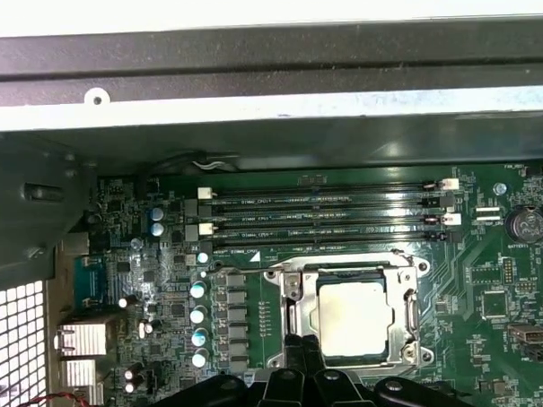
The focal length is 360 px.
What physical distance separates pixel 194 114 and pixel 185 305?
170 mm

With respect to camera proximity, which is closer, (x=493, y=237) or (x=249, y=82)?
(x=249, y=82)

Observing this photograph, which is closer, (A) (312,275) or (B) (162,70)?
(B) (162,70)

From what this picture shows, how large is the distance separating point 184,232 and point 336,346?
0.375 ft

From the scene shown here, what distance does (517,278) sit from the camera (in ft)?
0.717

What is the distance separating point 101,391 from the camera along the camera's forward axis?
0.200 metres

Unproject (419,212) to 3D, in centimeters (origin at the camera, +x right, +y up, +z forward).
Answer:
(9.1, -0.6, 21.6)

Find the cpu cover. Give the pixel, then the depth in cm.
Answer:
(293, 303), 21.3 cm

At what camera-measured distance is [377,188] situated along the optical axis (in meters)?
0.218

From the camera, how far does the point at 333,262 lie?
0.709ft

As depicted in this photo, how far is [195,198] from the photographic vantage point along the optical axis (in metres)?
0.219

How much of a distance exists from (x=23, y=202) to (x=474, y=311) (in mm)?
244

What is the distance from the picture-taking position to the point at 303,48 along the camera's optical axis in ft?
0.233

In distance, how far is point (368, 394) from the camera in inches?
4.07

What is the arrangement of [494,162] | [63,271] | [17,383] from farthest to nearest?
[494,162]
[63,271]
[17,383]

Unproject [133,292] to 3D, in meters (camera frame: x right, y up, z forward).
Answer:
(-0.085, -0.055, 0.217)

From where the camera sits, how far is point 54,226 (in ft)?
0.505

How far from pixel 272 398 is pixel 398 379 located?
4.0 cm
